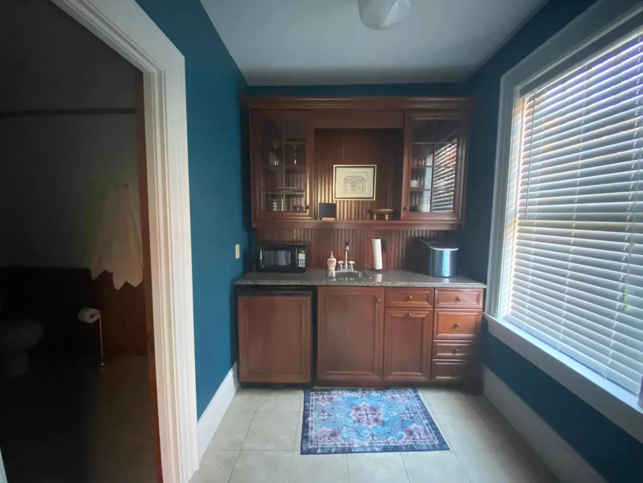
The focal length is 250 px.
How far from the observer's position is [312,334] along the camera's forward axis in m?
2.09

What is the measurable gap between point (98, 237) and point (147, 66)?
1699 mm

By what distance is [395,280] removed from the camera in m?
2.08

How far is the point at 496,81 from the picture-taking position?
76.4 inches

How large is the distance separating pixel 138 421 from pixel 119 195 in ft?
5.48

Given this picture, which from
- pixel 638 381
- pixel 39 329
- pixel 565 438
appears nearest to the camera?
pixel 638 381

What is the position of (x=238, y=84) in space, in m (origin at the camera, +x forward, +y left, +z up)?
(2.15, 0.71, 1.34)

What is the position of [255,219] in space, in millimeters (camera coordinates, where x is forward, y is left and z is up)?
(2275, 596, 198)

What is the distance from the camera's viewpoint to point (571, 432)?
1309 millimetres

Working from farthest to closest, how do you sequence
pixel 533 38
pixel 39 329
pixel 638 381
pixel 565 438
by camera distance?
pixel 39 329 > pixel 533 38 > pixel 565 438 > pixel 638 381

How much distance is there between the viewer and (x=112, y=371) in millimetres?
2186

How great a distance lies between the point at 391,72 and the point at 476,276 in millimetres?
1918

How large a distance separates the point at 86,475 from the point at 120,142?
2306mm

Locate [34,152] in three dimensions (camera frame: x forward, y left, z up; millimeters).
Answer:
(2201, 2516, 780)

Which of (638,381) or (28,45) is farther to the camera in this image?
(28,45)

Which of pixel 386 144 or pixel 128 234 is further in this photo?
pixel 386 144

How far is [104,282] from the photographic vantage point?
227cm

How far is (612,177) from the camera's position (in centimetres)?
117

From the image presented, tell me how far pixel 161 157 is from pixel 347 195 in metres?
1.73

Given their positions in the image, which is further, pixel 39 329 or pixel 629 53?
pixel 39 329

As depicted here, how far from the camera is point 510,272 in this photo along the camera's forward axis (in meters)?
1.84

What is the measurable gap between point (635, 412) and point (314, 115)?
8.20 ft

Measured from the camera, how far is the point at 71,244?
2.28 m
